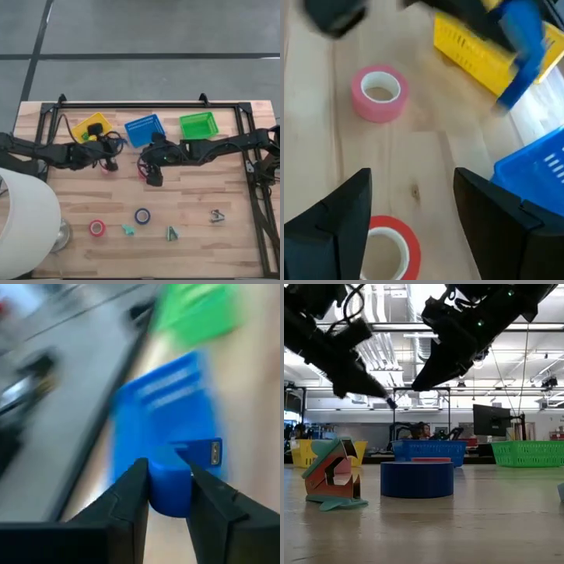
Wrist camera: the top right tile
Tell me how to nudge the arm so it's aiming right at the red tape roll seen at (390, 248).
=> 1.4 cm left; 11.0 cm down
What distance is the red tape roll seen at (390, 248) from the camera at?
=> about 21.9 cm
